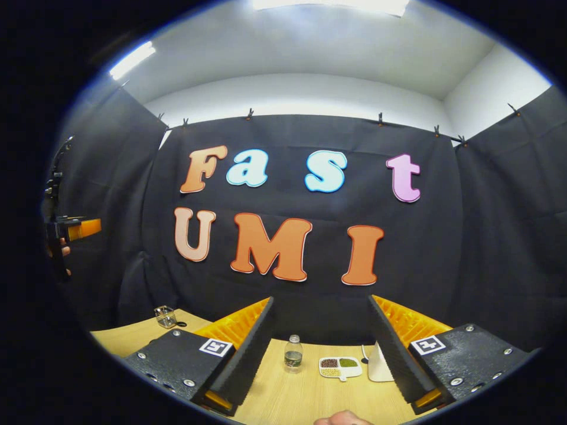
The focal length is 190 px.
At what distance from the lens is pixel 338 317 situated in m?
0.582

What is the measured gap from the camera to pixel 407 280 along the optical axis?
1.760 feet

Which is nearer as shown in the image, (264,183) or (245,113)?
(264,183)

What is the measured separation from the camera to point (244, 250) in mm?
672

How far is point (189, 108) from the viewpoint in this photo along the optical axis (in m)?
1.131

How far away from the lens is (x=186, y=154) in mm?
788

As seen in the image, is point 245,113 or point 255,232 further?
point 245,113

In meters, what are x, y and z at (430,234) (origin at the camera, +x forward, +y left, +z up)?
(0.547, -0.546, -0.092)

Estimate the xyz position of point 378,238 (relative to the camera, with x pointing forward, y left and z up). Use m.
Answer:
(0.580, -0.322, -0.101)

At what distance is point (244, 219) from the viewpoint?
2.253ft

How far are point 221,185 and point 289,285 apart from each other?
1.689ft

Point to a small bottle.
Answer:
(293, 353)

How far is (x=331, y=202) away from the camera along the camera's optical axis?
2.083 ft

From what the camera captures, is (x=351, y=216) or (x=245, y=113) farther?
(x=245, y=113)

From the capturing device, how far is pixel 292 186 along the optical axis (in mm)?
686

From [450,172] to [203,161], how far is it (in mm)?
1102

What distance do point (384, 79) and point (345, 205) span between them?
4.733 ft

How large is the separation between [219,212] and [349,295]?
2.001 feet
